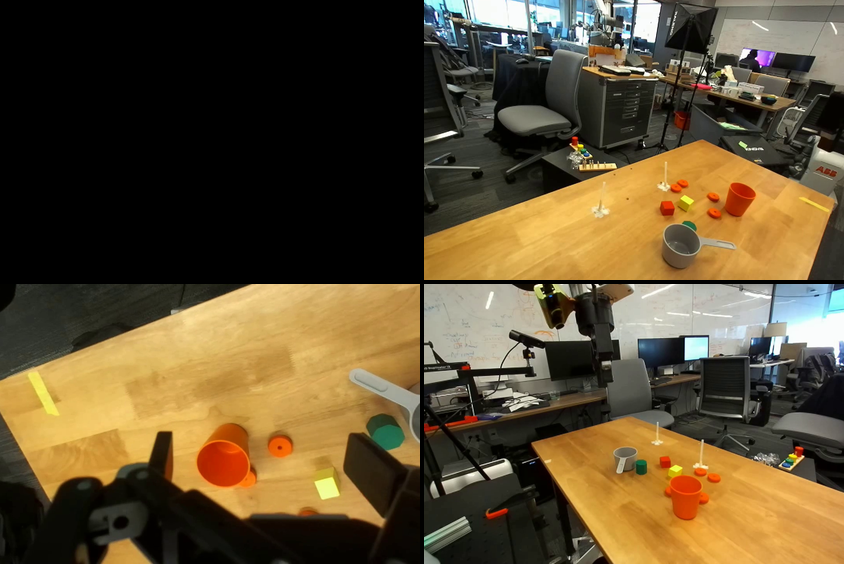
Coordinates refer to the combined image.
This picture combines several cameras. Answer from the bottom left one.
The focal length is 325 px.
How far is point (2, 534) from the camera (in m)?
1.48
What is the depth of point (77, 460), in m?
0.62
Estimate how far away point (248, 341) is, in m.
0.47
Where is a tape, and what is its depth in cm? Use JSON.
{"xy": [42, 393], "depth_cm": 58.7}
